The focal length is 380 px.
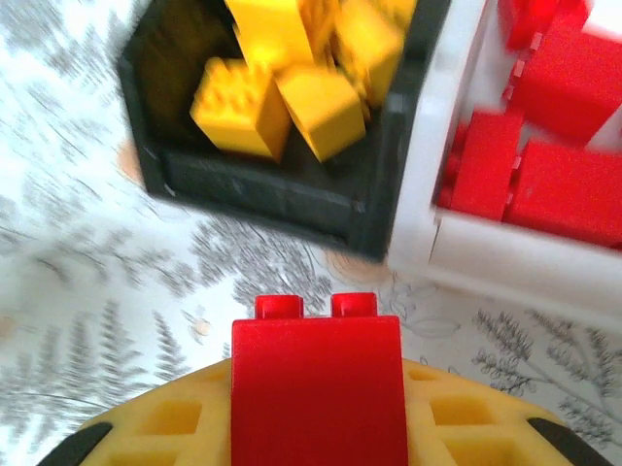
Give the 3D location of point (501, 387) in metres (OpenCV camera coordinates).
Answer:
(0.077, 0.063, 0.153)

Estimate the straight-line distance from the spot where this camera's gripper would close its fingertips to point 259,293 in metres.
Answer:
0.10

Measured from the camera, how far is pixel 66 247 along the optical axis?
8.83 inches

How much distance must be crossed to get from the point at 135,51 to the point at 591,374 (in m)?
0.22

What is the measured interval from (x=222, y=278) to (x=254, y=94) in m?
0.09

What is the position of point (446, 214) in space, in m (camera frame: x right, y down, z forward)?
(0.047, -0.007, 0.135)

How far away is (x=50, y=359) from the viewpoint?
203mm

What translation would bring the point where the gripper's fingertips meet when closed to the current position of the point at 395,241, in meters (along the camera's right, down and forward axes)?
(0.029, -0.032, 0.048)

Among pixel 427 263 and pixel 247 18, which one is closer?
pixel 427 263

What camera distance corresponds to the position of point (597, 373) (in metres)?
0.15

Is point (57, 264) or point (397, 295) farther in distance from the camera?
point (57, 264)

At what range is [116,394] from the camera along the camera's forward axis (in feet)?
0.62

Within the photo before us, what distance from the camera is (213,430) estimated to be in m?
0.06

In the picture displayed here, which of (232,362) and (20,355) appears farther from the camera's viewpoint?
(20,355)

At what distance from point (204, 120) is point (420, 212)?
4.30 inches

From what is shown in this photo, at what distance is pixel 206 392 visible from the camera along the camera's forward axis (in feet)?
0.24

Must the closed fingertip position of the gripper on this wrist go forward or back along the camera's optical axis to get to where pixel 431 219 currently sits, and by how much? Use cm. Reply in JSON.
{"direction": "forward", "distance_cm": 4.0}

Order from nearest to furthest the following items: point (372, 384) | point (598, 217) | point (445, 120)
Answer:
point (372, 384), point (445, 120), point (598, 217)

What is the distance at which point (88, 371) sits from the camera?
196mm

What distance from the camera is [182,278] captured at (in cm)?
20.1

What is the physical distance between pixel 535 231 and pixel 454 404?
0.334 ft

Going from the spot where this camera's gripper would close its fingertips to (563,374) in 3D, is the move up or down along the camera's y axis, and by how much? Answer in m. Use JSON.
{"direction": "down", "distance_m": 0.021}

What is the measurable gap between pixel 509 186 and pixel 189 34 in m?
0.15

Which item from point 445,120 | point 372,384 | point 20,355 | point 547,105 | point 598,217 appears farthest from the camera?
point 20,355

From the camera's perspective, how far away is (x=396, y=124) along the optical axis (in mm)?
118

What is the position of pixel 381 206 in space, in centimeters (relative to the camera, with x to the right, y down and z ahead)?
(2.4, -0.9, 13.6)

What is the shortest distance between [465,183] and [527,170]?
0.076 ft
